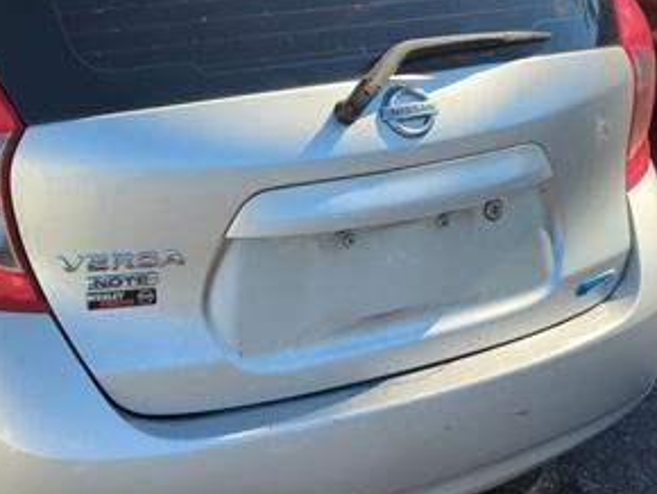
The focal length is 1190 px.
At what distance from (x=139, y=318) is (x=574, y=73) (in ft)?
3.36

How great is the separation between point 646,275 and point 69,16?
133 centimetres

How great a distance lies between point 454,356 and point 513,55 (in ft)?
1.97

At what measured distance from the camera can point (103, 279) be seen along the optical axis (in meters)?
1.96

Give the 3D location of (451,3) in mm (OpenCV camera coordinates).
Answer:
(241, -476, 2320)

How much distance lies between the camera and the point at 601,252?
2480 mm

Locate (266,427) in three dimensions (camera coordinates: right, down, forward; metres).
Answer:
(-0.11, 0.31, 2.05)

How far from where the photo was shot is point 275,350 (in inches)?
82.0

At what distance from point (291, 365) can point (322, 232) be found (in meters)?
0.24

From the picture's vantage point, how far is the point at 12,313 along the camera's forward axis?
194 centimetres

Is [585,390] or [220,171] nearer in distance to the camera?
[220,171]

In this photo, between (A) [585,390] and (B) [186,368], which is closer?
(B) [186,368]

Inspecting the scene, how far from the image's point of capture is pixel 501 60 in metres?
2.31

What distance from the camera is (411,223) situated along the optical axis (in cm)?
217

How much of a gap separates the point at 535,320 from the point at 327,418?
0.52 metres

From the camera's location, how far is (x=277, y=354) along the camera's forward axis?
2084 millimetres

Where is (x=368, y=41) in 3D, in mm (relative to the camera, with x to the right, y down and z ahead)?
(73, -381, 2202)

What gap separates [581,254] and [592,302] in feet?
0.36

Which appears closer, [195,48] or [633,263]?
[195,48]

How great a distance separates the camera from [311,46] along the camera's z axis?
215cm

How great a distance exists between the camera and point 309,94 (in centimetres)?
209
